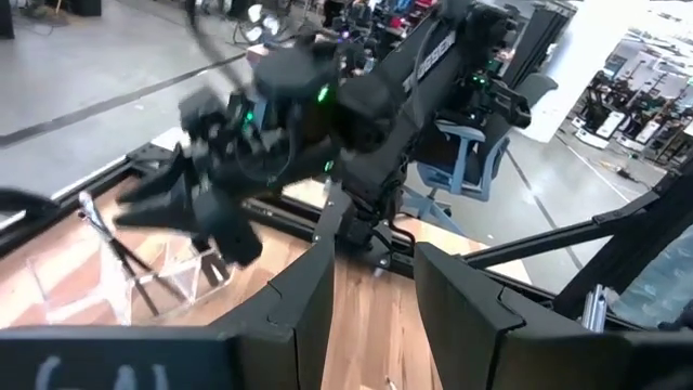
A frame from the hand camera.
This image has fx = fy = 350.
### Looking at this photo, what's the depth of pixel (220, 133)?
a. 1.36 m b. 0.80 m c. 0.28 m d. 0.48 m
c. 0.28 m

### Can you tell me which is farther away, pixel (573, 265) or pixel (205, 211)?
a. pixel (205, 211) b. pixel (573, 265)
b. pixel (573, 265)

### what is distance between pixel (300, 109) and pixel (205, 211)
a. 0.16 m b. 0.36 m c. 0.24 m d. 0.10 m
d. 0.10 m

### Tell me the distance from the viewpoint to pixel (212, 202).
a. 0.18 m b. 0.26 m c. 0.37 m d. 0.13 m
b. 0.26 m

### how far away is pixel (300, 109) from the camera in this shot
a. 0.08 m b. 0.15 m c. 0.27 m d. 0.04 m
c. 0.27 m

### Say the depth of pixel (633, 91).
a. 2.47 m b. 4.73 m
b. 4.73 m

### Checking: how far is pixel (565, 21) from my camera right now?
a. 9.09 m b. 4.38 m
b. 4.38 m

